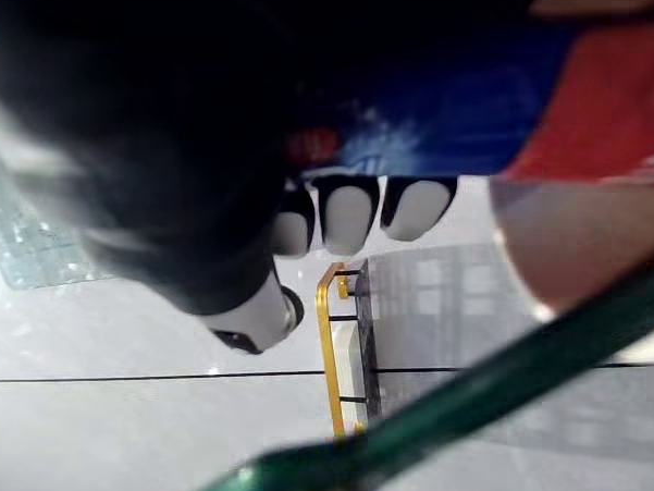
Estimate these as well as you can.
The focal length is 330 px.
Let me check the distance from the surface at 336,407 to the surface at 85,384. [cm] A rough figure will do. Just the number. 54
I want to know how far the surface at 58,328 is from the camera. [cm] A rough figure will do. Just the number. 59
Between the surface at 406,208 and the surface at 422,98, what's the distance? [cm] A rough figure will do. Just the number. 5
Now determine: the surface at 374,194 or the surface at 85,384, which is farther from the camera? surface at 85,384
The surface at 530,412 — depth? [cm] A rough figure will do. Just the number. 45
How much further from the camera does the surface at 336,407 appear to be than the surface at 422,98? [cm] A rough figure will do. Just the number. 31
